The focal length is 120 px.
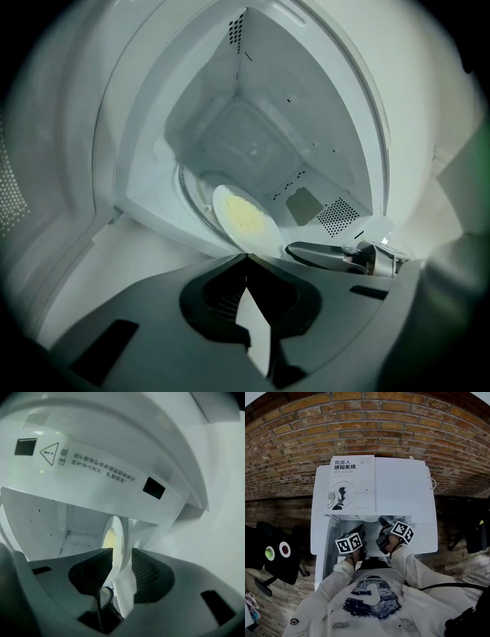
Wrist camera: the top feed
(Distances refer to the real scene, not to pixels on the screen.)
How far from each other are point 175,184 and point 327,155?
0.273 meters

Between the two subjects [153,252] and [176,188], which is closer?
[153,252]

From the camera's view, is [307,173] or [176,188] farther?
[307,173]

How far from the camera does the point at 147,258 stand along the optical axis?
0.098 meters

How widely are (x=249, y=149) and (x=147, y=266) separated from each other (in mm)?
320

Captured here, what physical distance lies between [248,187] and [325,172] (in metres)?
0.204

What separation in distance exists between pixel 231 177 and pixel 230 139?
0.105 metres

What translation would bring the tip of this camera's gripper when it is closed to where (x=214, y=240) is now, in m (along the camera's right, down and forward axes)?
(-0.045, 0.000, 0.025)

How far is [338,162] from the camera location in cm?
17.5

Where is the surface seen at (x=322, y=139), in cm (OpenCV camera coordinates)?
(14.3, -10.5, 17.7)

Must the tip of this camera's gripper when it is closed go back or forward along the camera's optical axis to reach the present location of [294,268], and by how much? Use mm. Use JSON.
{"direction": "back", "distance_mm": 41}

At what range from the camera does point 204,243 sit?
0.131 meters

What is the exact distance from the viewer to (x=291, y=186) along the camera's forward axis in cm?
33.0

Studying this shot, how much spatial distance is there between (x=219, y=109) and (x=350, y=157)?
11.26 inches

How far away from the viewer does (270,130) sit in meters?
0.285

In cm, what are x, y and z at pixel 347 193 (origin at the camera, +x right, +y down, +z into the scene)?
(20.3, -0.5, 18.6)

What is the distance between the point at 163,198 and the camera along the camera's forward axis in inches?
4.78

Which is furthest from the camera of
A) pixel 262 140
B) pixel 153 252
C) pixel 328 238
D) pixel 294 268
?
pixel 262 140

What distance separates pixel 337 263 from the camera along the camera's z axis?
4.38 inches

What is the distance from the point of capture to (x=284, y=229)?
0.884 feet

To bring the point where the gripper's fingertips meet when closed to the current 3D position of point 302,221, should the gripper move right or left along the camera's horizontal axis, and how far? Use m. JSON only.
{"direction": "right", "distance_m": 0.121}

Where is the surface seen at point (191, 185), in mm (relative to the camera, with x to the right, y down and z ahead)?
(-82, -17, 167)

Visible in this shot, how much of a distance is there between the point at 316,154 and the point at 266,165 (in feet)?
0.463

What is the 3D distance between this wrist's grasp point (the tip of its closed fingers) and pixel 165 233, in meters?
0.101

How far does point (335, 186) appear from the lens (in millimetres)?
214

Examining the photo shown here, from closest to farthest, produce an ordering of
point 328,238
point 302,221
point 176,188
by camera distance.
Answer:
1. point 176,188
2. point 328,238
3. point 302,221
